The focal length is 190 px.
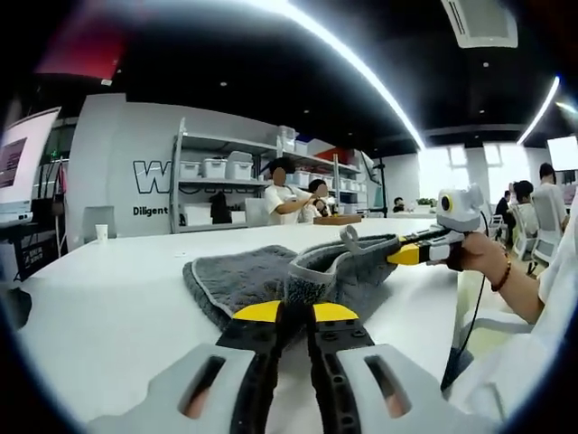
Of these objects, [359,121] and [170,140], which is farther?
[359,121]

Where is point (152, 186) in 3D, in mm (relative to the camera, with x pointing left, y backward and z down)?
(1904, -2071, -406)

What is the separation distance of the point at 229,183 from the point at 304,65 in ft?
6.307

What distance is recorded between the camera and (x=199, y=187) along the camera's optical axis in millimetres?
2541

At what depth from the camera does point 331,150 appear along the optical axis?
4.733 meters

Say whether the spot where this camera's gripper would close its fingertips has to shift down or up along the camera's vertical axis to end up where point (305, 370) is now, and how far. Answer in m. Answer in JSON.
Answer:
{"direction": "down", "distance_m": 0.063}

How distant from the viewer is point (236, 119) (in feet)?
9.593

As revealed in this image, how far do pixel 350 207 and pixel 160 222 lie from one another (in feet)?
12.960

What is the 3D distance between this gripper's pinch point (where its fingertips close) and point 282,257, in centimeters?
26.9

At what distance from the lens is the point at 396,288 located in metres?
0.237

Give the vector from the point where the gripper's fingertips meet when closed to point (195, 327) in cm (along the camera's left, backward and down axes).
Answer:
(9.8, -3.1, 6.4)

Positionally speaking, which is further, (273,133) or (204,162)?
(273,133)

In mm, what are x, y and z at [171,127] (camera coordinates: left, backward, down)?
(1788, -2183, -1320)

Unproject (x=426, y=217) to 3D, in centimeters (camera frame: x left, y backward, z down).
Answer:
(-199.6, -234.0, 1.2)

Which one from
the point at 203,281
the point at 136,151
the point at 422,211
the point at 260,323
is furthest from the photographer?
the point at 422,211

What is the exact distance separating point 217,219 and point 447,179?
5682mm

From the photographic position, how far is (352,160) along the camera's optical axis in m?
4.810

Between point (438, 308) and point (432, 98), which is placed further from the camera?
point (432, 98)

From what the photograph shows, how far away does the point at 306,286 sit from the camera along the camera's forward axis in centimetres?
11.5

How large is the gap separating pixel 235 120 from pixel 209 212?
1714mm

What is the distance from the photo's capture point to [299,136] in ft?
13.299

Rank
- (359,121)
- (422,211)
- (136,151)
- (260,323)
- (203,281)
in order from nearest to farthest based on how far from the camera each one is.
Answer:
(260,323), (203,281), (136,151), (422,211), (359,121)

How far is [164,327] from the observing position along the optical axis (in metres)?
0.142

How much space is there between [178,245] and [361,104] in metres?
3.634

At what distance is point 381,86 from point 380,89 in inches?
3.82

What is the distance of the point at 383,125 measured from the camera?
3.729 meters

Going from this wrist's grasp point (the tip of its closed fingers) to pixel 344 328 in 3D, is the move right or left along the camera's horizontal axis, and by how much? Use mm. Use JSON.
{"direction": "right", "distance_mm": 26}
